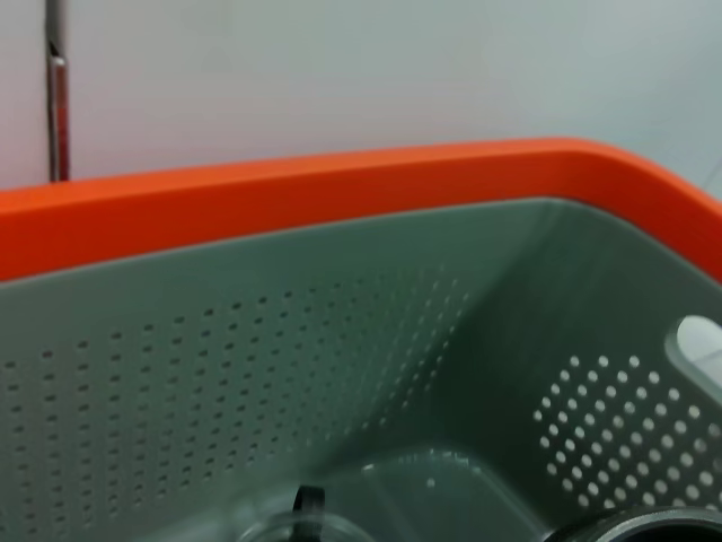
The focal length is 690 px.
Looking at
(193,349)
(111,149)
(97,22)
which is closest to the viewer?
(97,22)

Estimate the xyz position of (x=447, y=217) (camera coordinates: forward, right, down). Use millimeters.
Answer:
(266, 36, -23)

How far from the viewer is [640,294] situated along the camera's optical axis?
0.955 ft

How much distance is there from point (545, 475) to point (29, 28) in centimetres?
30.3

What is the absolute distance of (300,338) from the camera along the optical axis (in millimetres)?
271

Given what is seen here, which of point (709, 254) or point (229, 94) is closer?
point (229, 94)

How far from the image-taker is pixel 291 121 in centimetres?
23.6

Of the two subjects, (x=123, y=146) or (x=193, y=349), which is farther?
(x=193, y=349)

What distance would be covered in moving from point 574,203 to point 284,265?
0.132 m

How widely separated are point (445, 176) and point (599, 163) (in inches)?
2.95

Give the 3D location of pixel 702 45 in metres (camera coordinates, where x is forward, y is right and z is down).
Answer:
(0.339, 0.171, -0.113)

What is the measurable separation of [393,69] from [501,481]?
237 millimetres

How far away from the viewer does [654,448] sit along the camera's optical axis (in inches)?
11.92

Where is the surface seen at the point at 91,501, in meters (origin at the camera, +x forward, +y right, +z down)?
(0.275, -0.104, 0.089)

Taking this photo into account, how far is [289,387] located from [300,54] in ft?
0.453

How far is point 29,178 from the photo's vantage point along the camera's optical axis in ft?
0.662

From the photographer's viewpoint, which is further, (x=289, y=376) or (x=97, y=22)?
(x=289, y=376)

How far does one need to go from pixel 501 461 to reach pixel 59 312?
256mm

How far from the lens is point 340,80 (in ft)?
0.770

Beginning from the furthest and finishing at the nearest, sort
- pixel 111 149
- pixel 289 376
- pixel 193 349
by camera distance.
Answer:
pixel 289 376 > pixel 193 349 > pixel 111 149

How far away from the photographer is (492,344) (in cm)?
34.2

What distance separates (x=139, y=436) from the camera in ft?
0.859

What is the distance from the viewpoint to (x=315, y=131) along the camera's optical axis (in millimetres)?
244
